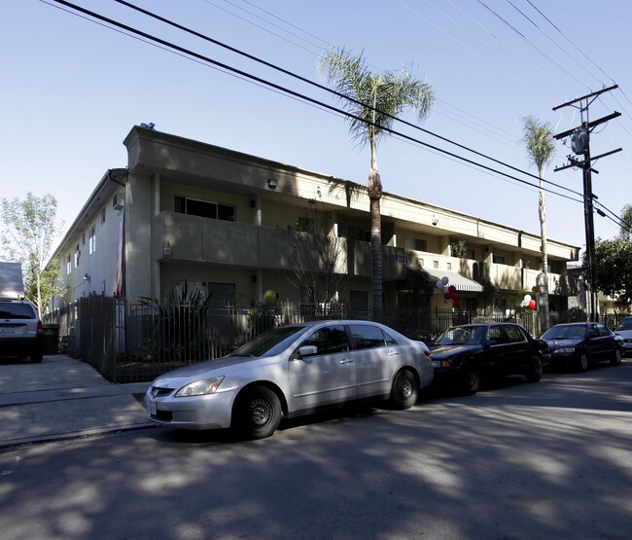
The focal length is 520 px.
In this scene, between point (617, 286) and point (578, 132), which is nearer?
point (578, 132)

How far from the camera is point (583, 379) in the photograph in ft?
42.6

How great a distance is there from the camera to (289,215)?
2116 cm

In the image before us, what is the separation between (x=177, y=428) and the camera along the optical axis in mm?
7387

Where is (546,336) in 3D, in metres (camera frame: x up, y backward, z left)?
(-2.08, -16.52, -7.28)

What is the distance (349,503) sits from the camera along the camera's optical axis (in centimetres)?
457

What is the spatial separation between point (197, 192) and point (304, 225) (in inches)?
170

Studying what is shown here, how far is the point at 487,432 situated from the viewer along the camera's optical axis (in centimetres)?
703

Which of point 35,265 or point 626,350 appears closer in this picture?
point 626,350

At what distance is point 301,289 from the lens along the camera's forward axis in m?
19.9

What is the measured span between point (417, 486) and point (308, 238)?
14.8 metres

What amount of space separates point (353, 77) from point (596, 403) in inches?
469

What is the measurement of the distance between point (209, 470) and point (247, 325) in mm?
8117

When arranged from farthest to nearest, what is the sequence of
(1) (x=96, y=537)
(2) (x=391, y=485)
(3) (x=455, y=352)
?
1. (3) (x=455, y=352)
2. (2) (x=391, y=485)
3. (1) (x=96, y=537)

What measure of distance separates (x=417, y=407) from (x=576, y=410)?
256 centimetres

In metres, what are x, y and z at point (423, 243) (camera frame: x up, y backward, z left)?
(1.41, -28.16, -5.77)

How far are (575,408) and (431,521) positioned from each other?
5685 millimetres

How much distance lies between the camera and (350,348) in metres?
8.40

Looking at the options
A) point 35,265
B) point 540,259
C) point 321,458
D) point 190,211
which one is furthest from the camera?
point 540,259

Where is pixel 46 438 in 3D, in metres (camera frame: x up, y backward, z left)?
(-2.39, -7.45, 3.84)

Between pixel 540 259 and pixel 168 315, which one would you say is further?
pixel 540 259

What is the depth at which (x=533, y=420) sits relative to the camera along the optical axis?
25.3 feet

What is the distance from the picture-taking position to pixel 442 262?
86.8 ft
